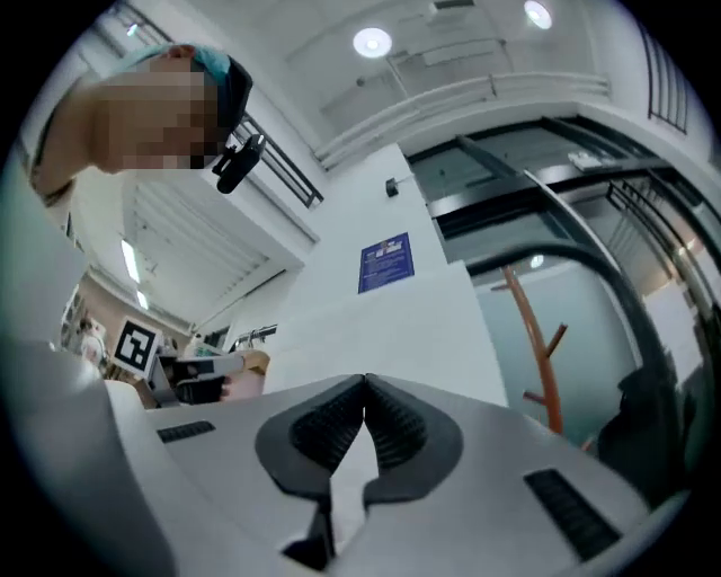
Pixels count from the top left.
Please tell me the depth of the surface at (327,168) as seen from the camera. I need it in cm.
Approximately 272.9 cm.
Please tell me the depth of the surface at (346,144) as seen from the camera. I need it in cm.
Approximately 240.3 cm.
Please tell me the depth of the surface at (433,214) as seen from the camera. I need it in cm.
Approximately 122.4 cm.
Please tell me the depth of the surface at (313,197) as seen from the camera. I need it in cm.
Approximately 207.4 cm.
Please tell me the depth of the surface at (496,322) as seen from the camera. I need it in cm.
Approximately 75.7 cm.
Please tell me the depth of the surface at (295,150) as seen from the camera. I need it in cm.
Approximately 216.6 cm.
